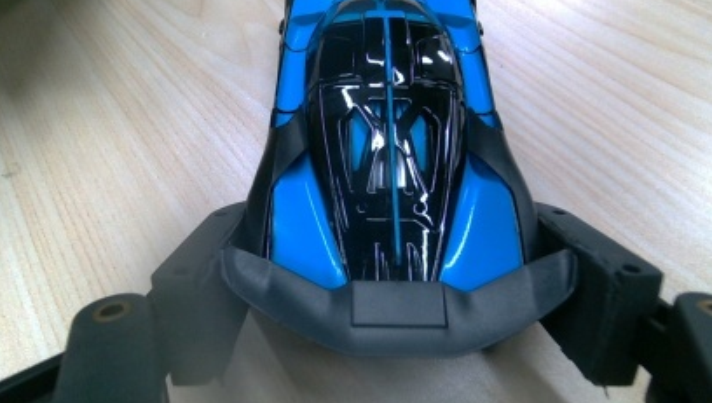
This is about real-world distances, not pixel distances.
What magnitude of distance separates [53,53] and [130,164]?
76mm

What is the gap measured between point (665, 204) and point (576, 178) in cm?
2.6

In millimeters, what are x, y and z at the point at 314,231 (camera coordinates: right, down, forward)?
(-8, 6, 73)

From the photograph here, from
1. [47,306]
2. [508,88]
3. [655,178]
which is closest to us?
[47,306]

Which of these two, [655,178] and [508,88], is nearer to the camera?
[655,178]

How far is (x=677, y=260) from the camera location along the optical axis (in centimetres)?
10.7

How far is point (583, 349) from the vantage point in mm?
68

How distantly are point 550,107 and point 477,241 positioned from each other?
90 mm

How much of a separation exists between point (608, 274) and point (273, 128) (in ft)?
0.234

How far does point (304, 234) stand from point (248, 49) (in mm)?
110

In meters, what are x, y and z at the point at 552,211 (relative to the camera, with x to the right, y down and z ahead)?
(0.044, 0.002, 0.085)

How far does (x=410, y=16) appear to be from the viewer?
0.093 metres

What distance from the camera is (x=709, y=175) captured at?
121 mm

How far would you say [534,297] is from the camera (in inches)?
2.56

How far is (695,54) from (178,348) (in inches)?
7.96

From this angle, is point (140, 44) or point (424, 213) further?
point (140, 44)

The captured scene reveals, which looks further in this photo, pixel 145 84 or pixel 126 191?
pixel 145 84

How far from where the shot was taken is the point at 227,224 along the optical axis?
0.079 metres

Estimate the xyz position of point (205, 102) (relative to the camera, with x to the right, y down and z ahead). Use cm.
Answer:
(-5.5, -3.6, 13.8)

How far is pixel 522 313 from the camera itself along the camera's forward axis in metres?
0.063

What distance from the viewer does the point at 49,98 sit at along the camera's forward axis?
0.458 ft

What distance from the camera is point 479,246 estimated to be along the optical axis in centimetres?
7.2

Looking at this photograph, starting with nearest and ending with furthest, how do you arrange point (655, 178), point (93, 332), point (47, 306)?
point (93, 332) → point (47, 306) → point (655, 178)
